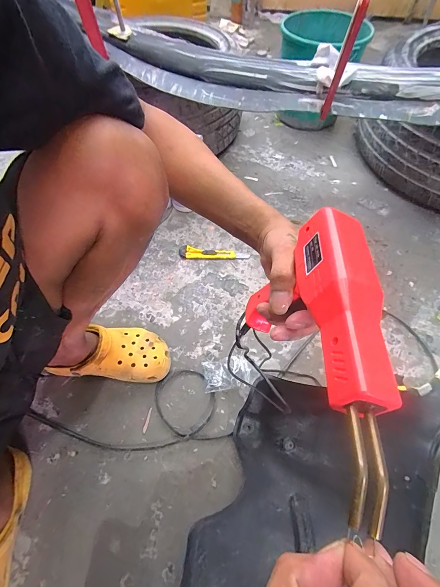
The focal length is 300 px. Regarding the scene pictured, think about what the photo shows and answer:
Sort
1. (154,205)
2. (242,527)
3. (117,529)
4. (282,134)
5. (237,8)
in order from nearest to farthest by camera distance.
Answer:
(154,205)
(242,527)
(117,529)
(282,134)
(237,8)

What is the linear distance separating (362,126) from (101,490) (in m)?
1.127

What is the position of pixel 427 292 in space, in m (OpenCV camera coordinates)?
(0.497, -0.003, 0.709)

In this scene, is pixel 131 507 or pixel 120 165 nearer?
pixel 120 165

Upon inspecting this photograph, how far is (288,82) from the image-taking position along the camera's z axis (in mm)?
599

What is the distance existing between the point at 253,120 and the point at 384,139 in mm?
488

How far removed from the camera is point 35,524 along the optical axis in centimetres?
47.9

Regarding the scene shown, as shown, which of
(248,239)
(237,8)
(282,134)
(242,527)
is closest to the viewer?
(248,239)

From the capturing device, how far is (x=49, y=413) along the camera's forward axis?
0.571m

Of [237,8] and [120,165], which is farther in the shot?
[237,8]

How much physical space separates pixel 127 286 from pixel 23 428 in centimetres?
34.4

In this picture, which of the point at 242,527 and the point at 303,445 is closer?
the point at 242,527

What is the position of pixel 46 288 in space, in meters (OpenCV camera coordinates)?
(-0.205, -0.006, 0.350)

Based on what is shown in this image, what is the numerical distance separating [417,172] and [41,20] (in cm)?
89.3

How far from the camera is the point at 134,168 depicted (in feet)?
0.916

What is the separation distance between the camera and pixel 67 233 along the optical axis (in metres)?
0.303

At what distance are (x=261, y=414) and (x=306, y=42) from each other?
3.373 feet

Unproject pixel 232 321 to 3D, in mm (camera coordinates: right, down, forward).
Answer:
(29, 63, 673)

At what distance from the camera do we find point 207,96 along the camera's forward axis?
0.634 meters

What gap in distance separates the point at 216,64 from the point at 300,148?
1.600 feet

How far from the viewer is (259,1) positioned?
1.575m

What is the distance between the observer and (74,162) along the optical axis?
0.868 ft

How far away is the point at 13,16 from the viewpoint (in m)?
0.187
